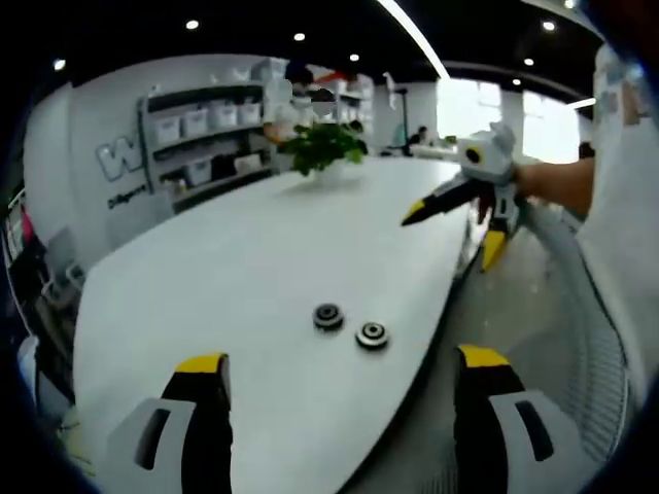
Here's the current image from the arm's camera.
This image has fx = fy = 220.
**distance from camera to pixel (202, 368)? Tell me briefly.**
I'd say 80 millimetres.

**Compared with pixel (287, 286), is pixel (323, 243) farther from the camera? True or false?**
True

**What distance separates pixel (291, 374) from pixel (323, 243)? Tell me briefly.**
About 329 millimetres apart.

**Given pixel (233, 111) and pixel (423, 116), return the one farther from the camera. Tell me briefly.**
The more distant is pixel (423, 116).

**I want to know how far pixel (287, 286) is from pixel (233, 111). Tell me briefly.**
2290 millimetres or so.

